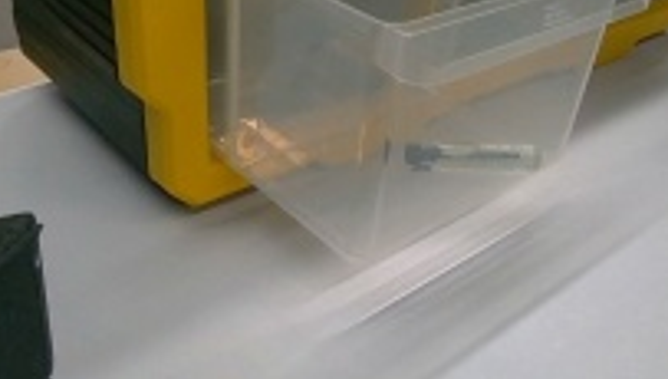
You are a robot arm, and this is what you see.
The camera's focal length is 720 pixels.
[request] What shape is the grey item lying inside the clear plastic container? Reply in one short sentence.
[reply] It is long and thin, with a darker, wider end.
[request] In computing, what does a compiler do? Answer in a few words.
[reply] Translates source code into another form, usually machine code.
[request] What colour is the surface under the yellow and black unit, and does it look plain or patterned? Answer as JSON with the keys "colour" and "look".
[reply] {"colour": "light grey", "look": "plain"}
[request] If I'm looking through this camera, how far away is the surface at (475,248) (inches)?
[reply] 10.9
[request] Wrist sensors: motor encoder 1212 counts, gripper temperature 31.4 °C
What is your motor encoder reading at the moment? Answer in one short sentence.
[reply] My motor encoder reads 1212 counts.
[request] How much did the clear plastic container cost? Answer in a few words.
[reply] Can't tell from the photo.
